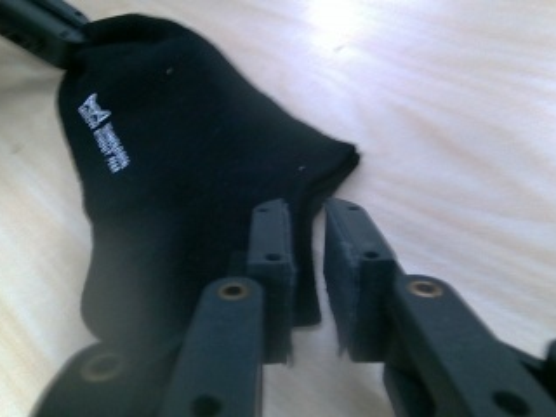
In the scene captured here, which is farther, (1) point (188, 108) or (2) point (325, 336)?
(1) point (188, 108)

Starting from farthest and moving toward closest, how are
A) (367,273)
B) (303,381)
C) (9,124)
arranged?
1. (9,124)
2. (303,381)
3. (367,273)

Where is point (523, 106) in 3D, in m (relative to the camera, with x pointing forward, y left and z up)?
(0.144, -0.093, 0.039)

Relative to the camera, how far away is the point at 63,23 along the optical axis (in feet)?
0.602

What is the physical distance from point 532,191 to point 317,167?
0.235 feet

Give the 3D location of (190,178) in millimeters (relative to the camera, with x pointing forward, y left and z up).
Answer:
(136, 32, 11)

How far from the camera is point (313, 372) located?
10.8cm

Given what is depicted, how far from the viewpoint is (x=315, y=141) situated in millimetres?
139

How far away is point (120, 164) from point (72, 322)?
6.2cm

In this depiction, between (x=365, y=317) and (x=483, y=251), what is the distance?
65 millimetres

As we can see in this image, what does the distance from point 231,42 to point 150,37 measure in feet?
0.137

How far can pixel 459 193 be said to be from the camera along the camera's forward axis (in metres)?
0.129

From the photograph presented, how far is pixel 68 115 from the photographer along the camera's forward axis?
0.578 feet

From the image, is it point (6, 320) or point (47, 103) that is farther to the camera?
point (47, 103)

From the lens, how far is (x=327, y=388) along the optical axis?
0.345 feet

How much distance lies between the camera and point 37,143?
0.179m

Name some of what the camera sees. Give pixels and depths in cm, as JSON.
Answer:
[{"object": "sock", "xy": [185, 174], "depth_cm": 13.8}, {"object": "cloth", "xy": [304, 209], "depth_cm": 11.6}]

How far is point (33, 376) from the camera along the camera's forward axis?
12.0cm
